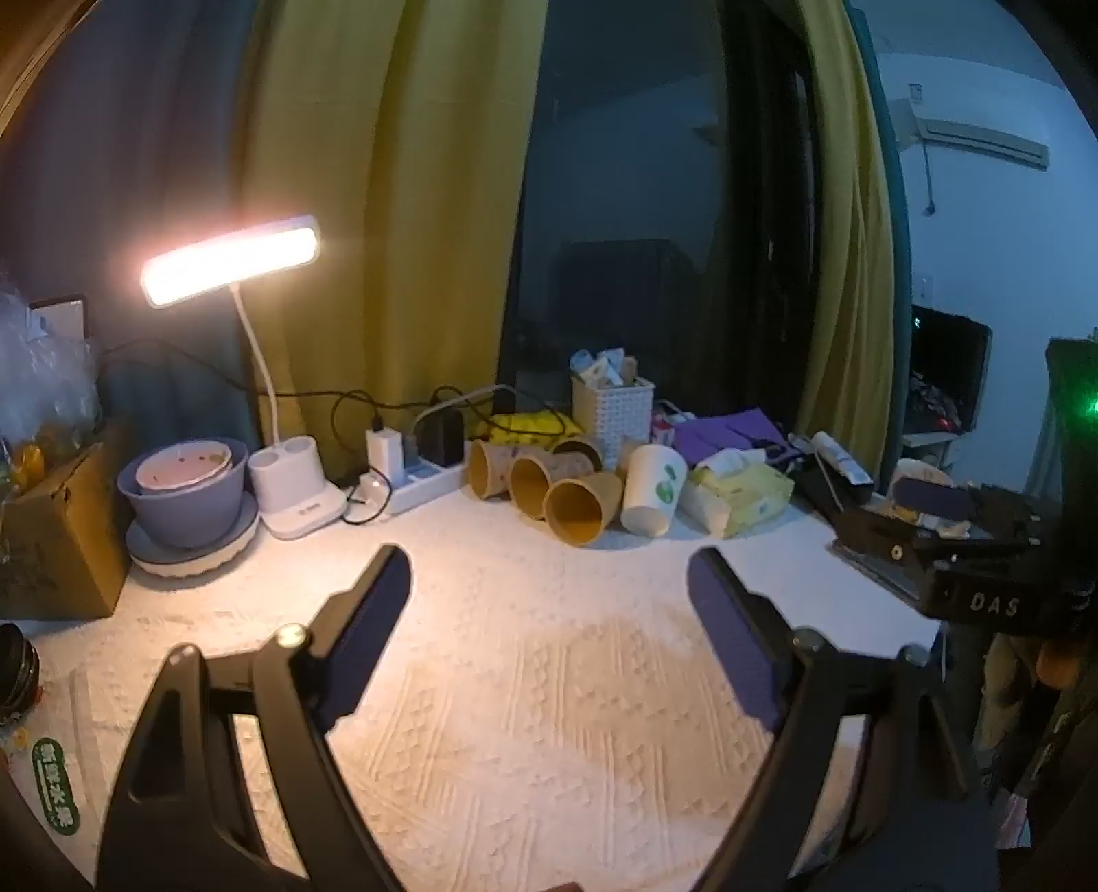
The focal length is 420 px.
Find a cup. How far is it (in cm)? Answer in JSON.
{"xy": [657, 468], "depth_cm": 43.8}
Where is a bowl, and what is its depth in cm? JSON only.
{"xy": [196, 515], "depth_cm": 29.5}
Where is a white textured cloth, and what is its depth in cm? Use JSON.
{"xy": [547, 726], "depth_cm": 22.7}
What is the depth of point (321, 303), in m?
0.41
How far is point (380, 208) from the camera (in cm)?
40.2
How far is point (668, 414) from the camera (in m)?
0.71
